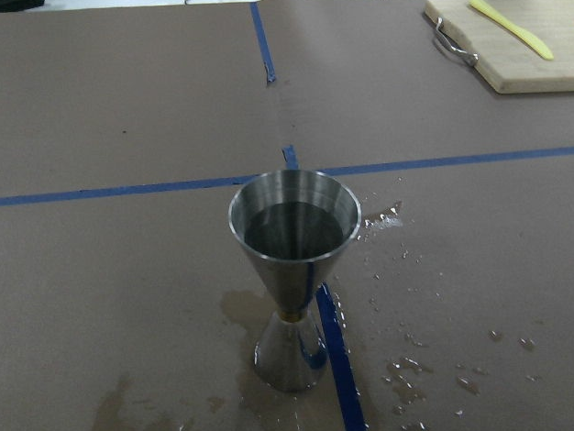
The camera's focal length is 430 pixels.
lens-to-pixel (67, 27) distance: 551 millimeters
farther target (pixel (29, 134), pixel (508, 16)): pixel (508, 16)
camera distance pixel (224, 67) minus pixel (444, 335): 231 millimeters
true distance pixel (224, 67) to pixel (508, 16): 375 millimeters
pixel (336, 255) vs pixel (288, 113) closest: pixel (336, 255)
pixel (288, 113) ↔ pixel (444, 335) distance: 252 millimeters
